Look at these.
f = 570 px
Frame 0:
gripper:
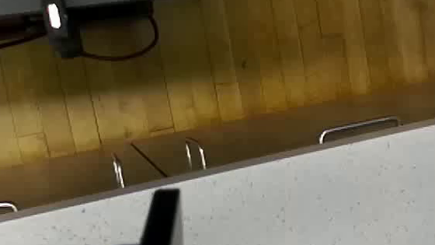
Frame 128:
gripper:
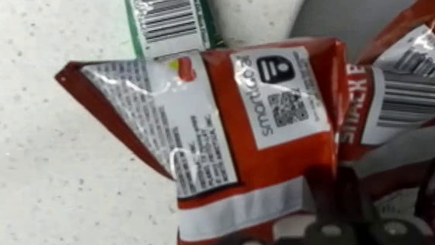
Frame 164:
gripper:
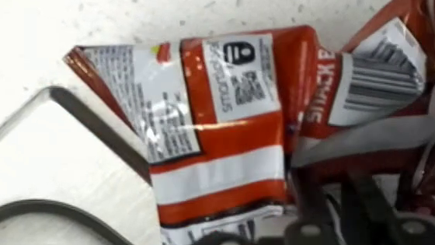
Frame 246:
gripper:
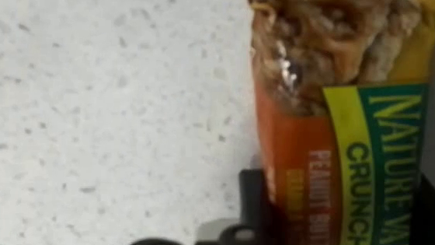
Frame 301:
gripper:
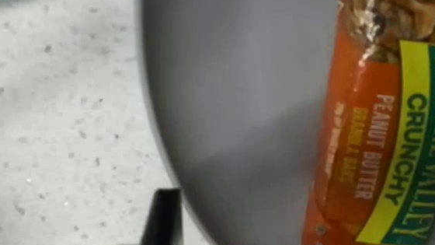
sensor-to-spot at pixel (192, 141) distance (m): 0.19
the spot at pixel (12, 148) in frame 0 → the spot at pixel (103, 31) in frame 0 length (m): 0.33
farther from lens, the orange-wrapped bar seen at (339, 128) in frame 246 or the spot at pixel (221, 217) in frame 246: spot at pixel (221, 217) in frame 246
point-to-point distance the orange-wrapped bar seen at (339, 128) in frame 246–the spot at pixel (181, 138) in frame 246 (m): 0.05
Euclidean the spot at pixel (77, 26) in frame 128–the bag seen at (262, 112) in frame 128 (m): 0.16
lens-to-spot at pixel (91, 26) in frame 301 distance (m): 0.19
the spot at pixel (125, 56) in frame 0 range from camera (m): 1.31
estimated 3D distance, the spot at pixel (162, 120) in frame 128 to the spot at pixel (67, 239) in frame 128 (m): 0.19
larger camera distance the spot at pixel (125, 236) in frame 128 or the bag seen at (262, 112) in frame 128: spot at pixel (125, 236) in frame 128
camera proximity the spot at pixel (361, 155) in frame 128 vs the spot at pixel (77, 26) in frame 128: spot at pixel (361, 155) in frame 128
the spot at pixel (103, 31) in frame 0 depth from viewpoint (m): 1.30
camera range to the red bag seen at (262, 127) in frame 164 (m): 0.18
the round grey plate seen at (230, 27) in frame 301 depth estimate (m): 0.18
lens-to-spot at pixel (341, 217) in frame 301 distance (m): 0.18
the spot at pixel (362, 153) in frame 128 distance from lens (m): 0.17
